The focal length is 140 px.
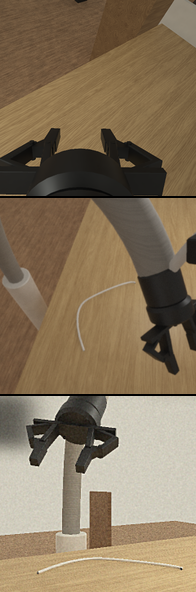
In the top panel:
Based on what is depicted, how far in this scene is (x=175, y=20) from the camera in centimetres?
69.3

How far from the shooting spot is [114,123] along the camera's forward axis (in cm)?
39.5

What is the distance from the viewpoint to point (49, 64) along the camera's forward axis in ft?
4.225

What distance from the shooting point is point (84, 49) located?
1.509 metres

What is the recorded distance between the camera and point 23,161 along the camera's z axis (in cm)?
11.4

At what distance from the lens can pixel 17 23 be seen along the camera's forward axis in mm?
1452

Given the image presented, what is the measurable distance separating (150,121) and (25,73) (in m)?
1.108

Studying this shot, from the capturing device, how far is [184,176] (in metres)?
0.373

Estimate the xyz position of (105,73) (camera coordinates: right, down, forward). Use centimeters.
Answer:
(2.1, -8.0, 48.2)

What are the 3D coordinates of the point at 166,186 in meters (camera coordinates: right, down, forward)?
(0.156, 0.208, 0.347)

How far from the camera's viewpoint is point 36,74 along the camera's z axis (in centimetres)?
119.9

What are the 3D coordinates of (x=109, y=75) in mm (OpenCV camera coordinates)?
(34, -74, 482)

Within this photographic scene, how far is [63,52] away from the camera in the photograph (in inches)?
55.48
